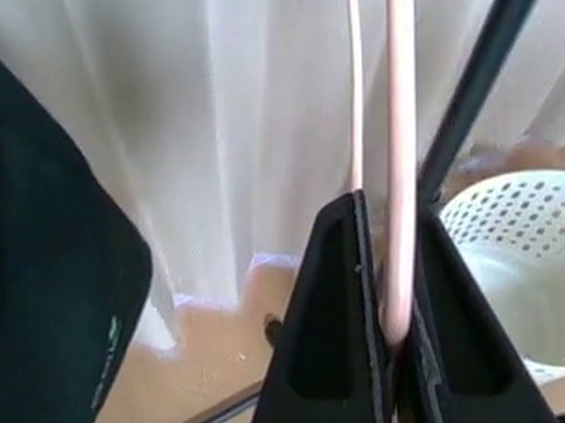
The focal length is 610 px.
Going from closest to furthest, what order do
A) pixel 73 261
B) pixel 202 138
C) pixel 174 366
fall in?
pixel 73 261, pixel 202 138, pixel 174 366

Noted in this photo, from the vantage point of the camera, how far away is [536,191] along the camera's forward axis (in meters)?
1.18

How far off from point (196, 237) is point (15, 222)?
2.170 feet

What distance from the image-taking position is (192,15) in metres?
0.67

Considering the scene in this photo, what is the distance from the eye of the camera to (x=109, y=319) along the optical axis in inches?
21.81

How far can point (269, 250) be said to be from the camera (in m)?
1.33

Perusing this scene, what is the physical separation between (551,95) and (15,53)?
1093 millimetres

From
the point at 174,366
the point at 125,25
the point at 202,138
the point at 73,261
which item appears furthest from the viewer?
the point at 174,366

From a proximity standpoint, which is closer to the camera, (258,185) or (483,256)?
(258,185)

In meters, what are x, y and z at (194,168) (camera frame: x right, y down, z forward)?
(-0.129, -0.063, 0.918)

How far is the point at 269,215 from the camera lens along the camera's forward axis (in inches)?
47.10

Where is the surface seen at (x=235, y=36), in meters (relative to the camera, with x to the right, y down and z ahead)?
(-0.054, -0.207, 0.737)

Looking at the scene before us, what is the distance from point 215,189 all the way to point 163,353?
1.577 ft

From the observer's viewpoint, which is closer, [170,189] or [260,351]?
[170,189]

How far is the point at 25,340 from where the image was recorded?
0.45m

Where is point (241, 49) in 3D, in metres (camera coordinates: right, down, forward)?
(-0.049, -0.198, 0.759)

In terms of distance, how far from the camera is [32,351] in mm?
460

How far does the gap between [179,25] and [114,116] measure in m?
0.14

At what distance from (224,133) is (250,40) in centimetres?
15.8

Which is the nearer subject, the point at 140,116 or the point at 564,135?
the point at 140,116

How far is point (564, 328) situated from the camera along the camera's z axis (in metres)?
1.27

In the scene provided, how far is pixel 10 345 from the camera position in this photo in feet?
1.44

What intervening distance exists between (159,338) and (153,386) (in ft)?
0.32
